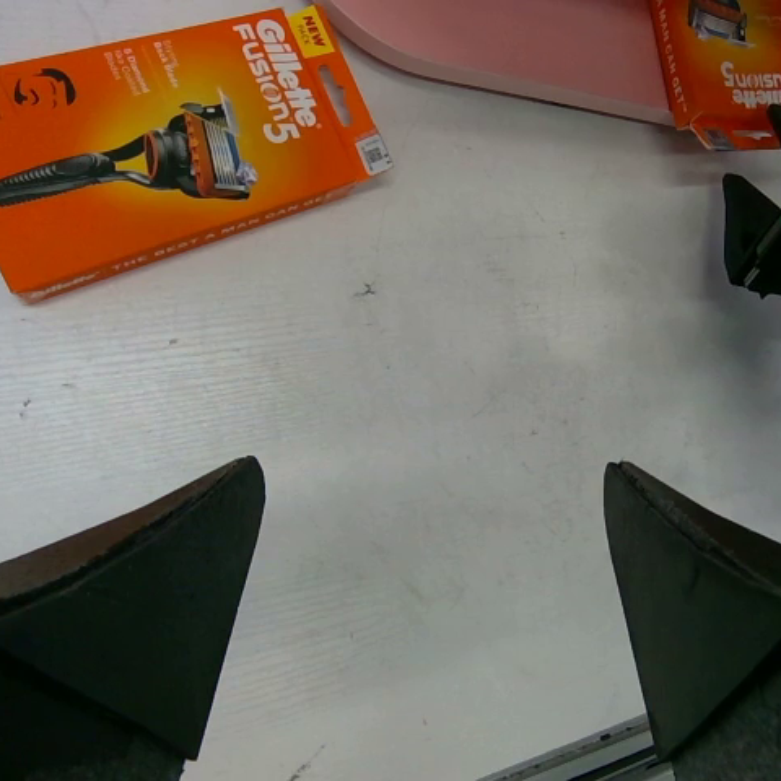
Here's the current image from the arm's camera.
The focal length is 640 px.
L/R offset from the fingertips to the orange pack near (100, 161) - 166 millimeters to the left
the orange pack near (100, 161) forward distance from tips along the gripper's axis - 190 millimeters
